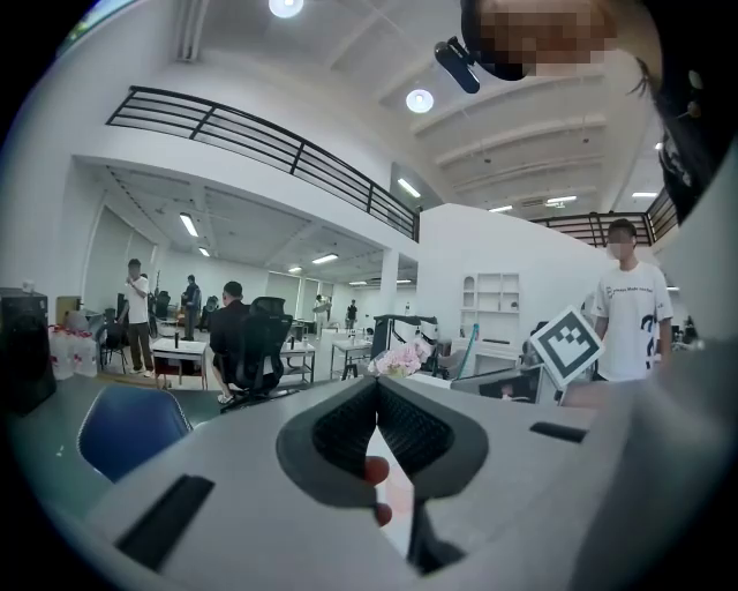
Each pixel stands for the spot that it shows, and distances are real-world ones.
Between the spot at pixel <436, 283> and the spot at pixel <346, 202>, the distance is 2.27m.
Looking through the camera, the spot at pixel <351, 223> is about 2.60m away.
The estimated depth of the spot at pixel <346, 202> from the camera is 2.53m.
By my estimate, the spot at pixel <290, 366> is 2.16m from the camera.
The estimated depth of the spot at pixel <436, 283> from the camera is 3.40m.
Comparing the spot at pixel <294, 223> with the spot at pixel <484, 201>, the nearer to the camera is the spot at pixel <294, 223>.
